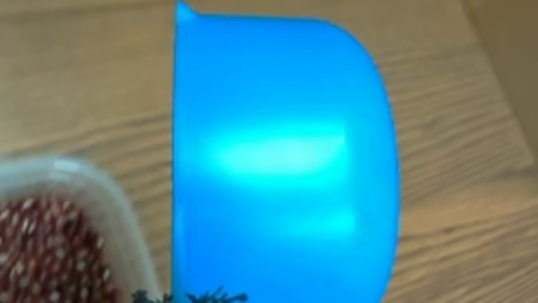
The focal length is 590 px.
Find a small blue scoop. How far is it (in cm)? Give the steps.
Location: (285, 176)
Opposite edges: (175, 173), (398, 176)
Size in the image = √((398 − 175)² + (176 − 173)²) = 223 px
Physical size ≈ 4.6 cm
Depth = focal length × physical size / size in the image = 590 × 4.6 / 223 = 12.2 cm
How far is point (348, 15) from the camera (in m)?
0.50
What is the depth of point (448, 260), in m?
0.45
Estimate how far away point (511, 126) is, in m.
0.54
